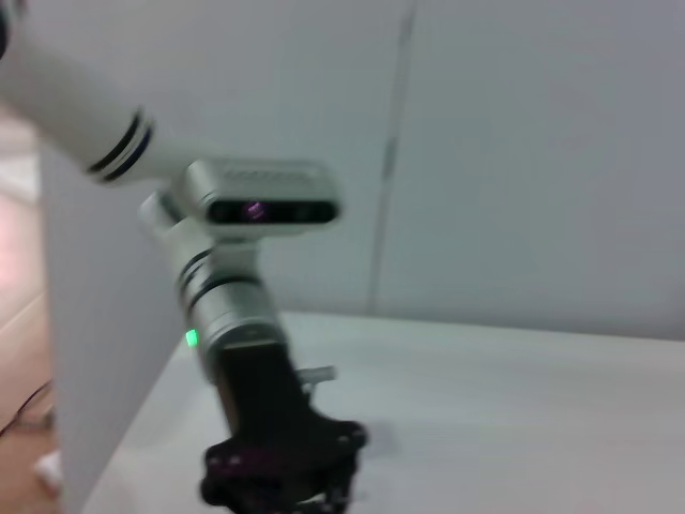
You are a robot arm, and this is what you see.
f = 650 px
Camera-to-white wall panel @ x=96, y=354 range? 811 mm
Along the viewing direction, how far away is pixel x=634, y=257? 782 mm
Between pixel x=635, y=239 and pixel x=658, y=409, which is at greater depth? pixel x=635, y=239
